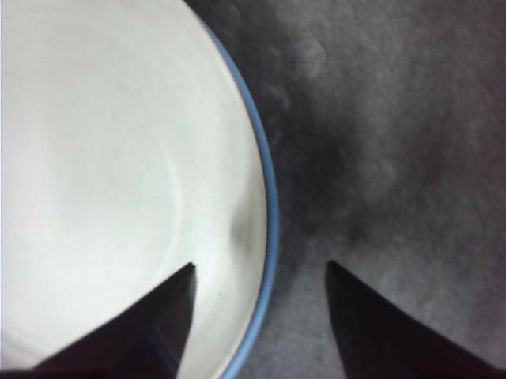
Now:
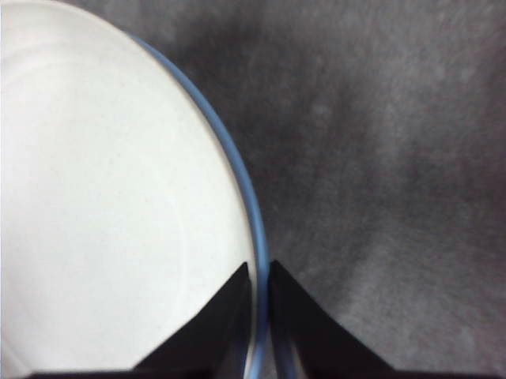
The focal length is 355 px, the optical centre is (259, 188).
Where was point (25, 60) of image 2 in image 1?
out of view
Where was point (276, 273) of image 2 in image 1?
on the gripper
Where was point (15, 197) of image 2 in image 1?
out of view
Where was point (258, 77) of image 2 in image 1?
out of view
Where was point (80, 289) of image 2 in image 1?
out of view
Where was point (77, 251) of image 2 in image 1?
out of view
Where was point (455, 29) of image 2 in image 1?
out of view
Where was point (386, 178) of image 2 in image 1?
out of view
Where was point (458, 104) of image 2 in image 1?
out of view
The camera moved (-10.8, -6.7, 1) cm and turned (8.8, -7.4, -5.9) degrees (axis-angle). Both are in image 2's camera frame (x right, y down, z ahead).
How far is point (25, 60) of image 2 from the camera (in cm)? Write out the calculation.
Match in image 1: out of view, so can't triangulate
Depth ~ 15.9 cm
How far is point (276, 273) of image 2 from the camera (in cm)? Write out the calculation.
Match in image 1: it moves with the camera, so can't triangulate
Depth ~ 11.0 cm
